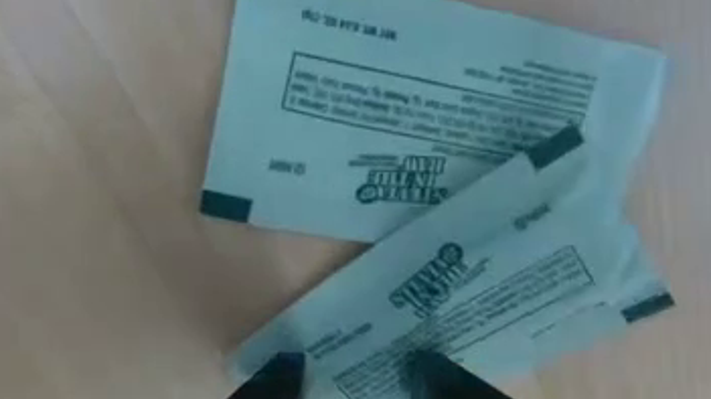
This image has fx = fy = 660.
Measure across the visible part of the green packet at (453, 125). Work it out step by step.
Real span ≈ 5.8 cm
Edges: (223, 85), (636, 158)
Span in the image = √((636 - 223)² + (158 - 85)²) = 419 px
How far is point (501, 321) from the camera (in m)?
0.100
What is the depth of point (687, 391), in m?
0.111
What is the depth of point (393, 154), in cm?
8.6
